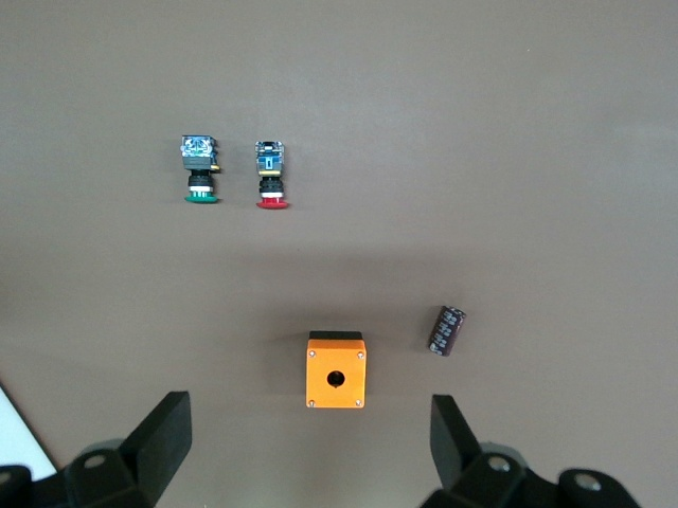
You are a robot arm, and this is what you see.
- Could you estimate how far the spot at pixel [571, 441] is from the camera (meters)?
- Roughly 0.601 m
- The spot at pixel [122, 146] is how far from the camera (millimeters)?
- Roughly 503 mm
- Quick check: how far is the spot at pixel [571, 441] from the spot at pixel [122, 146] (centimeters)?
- Roughly 74.4 cm
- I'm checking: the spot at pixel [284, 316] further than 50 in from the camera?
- No
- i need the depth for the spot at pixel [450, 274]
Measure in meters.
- Roughly 0.547 m
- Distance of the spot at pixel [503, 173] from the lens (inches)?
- Roughly 20.7 in
